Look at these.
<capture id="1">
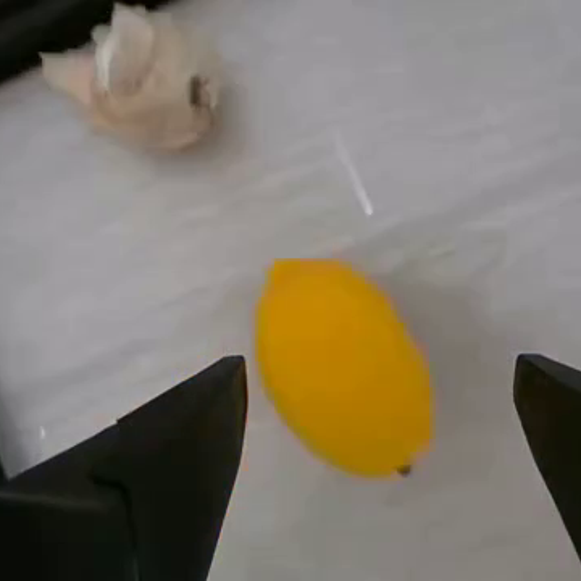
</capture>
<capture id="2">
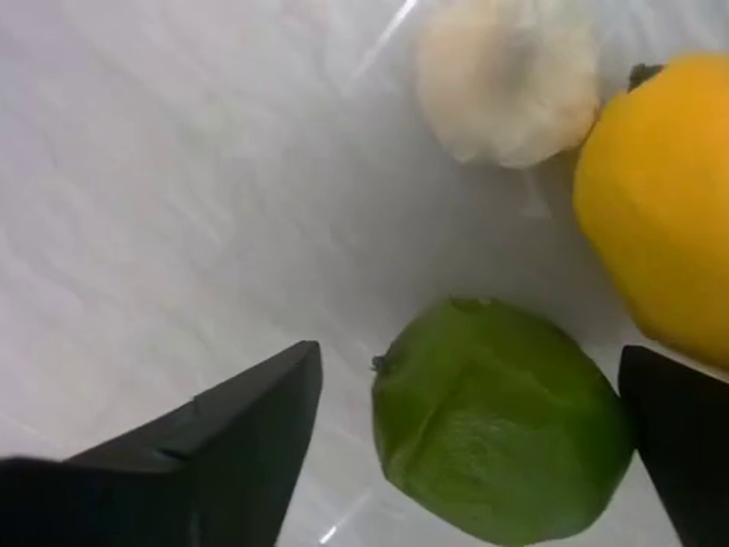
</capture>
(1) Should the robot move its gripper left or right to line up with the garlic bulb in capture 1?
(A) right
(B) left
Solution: (B)
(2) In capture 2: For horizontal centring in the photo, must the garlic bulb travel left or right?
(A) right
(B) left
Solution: (B)
